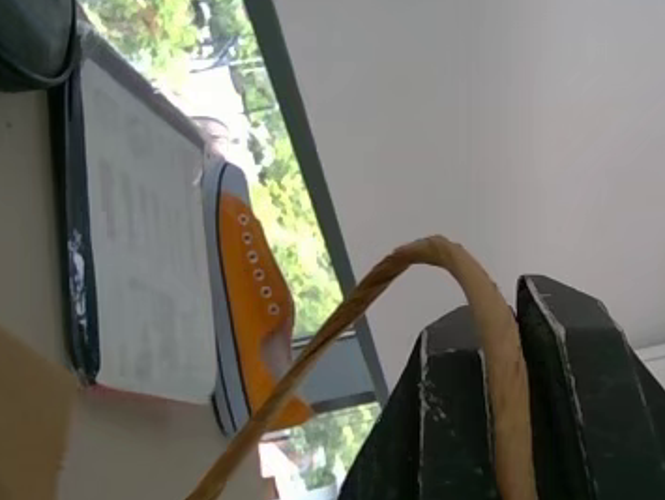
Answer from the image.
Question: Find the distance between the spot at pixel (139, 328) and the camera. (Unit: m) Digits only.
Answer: 0.470

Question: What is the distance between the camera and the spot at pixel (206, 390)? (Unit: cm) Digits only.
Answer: 54.6

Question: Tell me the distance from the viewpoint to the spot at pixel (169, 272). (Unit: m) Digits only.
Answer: 0.530

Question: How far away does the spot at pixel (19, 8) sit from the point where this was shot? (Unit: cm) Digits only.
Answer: 39.3

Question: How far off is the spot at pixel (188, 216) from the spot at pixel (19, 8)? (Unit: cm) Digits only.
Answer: 22.0

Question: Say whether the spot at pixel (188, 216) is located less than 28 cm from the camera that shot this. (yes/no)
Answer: no

